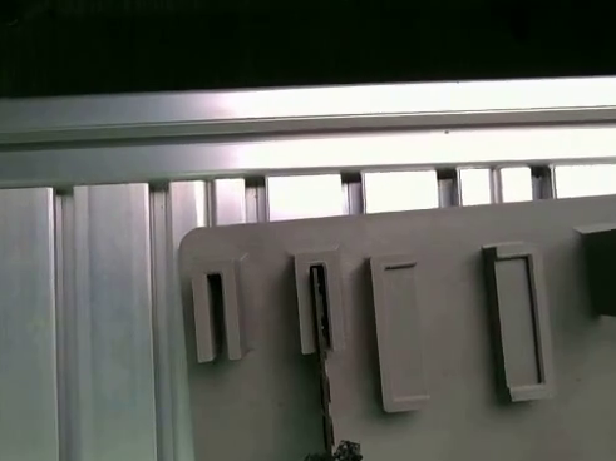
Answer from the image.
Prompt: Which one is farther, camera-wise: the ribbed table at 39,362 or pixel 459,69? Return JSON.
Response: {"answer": "pixel 459,69"}

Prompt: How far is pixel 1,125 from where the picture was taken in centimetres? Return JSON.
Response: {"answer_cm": 19.7}

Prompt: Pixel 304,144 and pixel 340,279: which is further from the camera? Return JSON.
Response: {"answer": "pixel 304,144"}

